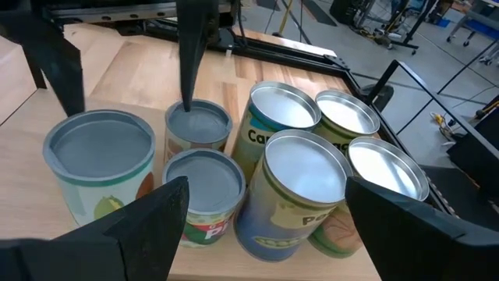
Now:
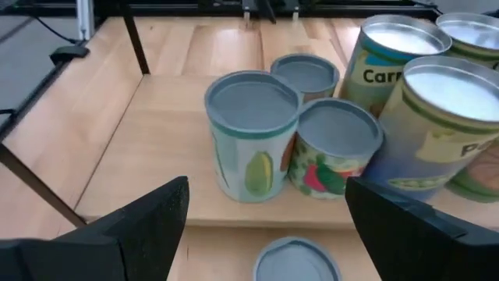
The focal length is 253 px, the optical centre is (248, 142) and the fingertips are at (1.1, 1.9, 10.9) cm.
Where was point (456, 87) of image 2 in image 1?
[310, 159]
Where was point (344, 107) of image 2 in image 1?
[222, 160]
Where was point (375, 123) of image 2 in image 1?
[242, 182]
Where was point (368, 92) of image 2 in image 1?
[251, 149]
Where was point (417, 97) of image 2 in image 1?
[268, 170]
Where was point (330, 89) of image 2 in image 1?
[219, 141]
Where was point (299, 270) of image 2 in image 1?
out of view
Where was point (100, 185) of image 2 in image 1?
out of view
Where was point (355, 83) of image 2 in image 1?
[242, 138]
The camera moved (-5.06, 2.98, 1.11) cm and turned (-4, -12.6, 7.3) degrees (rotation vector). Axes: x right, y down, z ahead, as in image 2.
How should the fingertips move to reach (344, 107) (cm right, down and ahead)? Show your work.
Match in image 1: (222, 160)
Lens distortion: small
With the camera's turn undone = (222, 160) rotated by (4, 12.6, -7.3) degrees = (279, 142)
Shift in x = 279 - 344 = -65 px
Pixels from centre = 279 - 248 = 31 px
Depth = (focal length * move right - pixels from centre * move ahead) / shift = (253 * (-5.06) - 31 * 1.11) / (-65) = (-1280.18 - 34.41) / (-65) = -1314.59 / (-65) = 20.2 cm
Right of the camera = (x - centre x) * depth / focal length = (344 - 248) * 20.2 / 253 = 7.7 cm
Down from the camera = (y - centre y) * depth / focal length = (107 - 142) * 20.2 / 253 = -2.8 cm
Offset = (right, down, depth) - fingertips = (7.7, -2.8, 20.2) - (1.1, 1.9, 10.9) = (6.6, -4.7, 9.3) cm
Between the fingers? no
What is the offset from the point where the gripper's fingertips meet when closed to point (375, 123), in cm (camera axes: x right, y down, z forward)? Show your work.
Match in image 1: (242, 182)
Lens distortion: small
With the camera's turn undone = (242, 182) rotated by (4, 12.6, -7.3) degrees = (302, 162)
Shift in x = 302 - 375 = -73 px
Pixels from centre = 302 - 248 = 54 px
Depth = (focal length * move right - pixels from centre * move ahead) / shift = (253 * (-5.06) - 54 * 1.11) / (-73) = (-1280.18 - 59.94) / (-73) = -1340.12 / (-73) = 18.4 cm
Right of the camera = (x - centre x) * depth / focal length = (375 - 248) * 18.4 / 253 = 9.2 cm
Down from the camera = (y - centre y) * depth / focal length = (123 - 142) * 18.4 / 253 = -1.4 cm
Offset = (right, down, depth) - fingertips = (9.2, -1.4, 18.4) - (1.1, 1.9, 10.9) = (8.1, -3.3, 7.5) cm
Between the fingers? no
